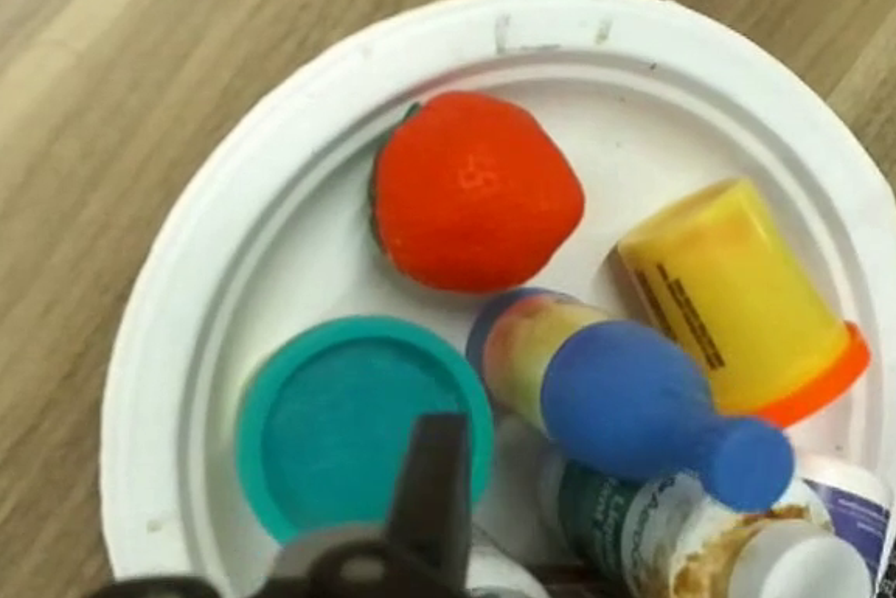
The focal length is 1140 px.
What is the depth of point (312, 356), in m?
0.219
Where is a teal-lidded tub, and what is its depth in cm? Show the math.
Position in the image: (359, 423)
Endpoints: (236, 447), (485, 395)
Size in the image = sqrt((485 - 236)**2 + (447 - 395)**2) = 254 px
Physical size ~ 4.9 cm
Depth = focal length * physical size / size in the image = 1140 * 4.9 / 254 = 22.0 cm
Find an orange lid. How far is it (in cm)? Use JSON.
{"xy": [820, 384], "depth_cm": 27.2}
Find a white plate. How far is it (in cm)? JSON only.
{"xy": [559, 13], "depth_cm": 26.7}
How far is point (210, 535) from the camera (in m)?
0.255
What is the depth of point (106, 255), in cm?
25.3
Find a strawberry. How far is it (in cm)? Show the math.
Position in the image: (474, 194)
Endpoints: (398, 269), (541, 126)
Size in the image = sqrt((541 - 398)**2 + (269 - 126)**2) = 202 px
Physical size ~ 4.4 cm
Depth = focal length * physical size / size in the image = 1140 * 4.4 / 202 = 24.8 cm
